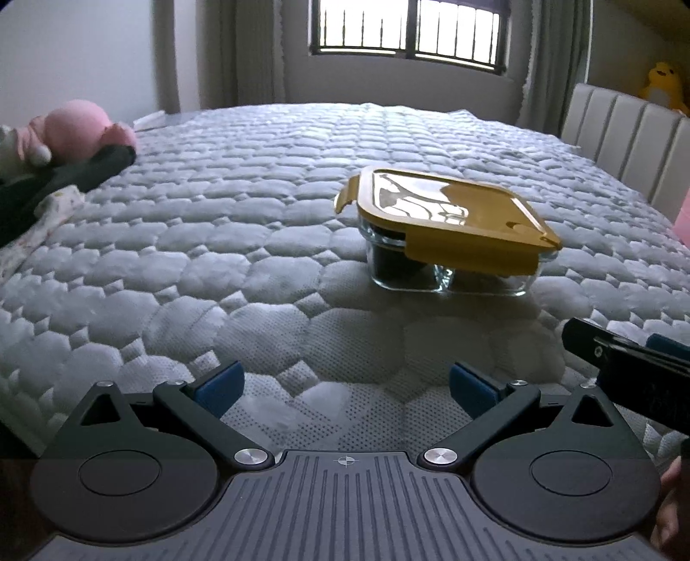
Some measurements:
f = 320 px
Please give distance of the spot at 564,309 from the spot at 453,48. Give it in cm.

221.5 centimeters.

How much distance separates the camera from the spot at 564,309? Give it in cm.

26.2 centimeters.

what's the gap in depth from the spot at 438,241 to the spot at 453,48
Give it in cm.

144.6 centimeters.

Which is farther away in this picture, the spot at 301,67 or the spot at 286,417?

The spot at 301,67.

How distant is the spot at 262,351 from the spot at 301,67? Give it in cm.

221.6 centimeters.

